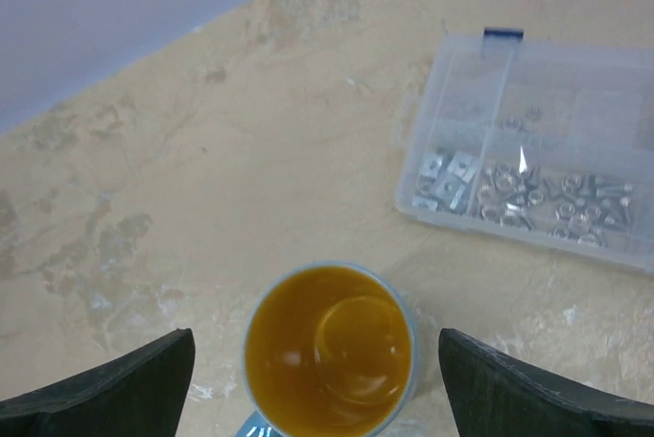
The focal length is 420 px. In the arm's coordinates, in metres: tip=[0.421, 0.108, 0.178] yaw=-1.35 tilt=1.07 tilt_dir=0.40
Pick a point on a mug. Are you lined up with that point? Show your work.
Mug: pixel (330, 359)
Where the gripper would land if lowered straight down: (368, 348)
Error right in the picture ≈ -0.024 m
Error up in the picture ≈ -0.005 m
Picture right, in the arm's axes = (cos(yaw), sin(yaw)) = (cos(-1.35), sin(-1.35)) = (0.219, -0.976)
Picture up, in the arm's axes = (-sin(yaw), cos(yaw)) = (0.976, 0.219)
Move = error right × picture right + error up × picture up = -0.024 × (0.219, -0.976) + (-0.005) × (0.976, 0.219) = (-0.010, 0.022) m
Target = tip + move = (0.421, 0.108) + (-0.010, 0.022) = (0.411, 0.130) m
Distance to move = √((-0.010)² + 0.022²) = 0.024 m
Lined up (within 0.02 m)? 0.024 ≥ 0.02, so no
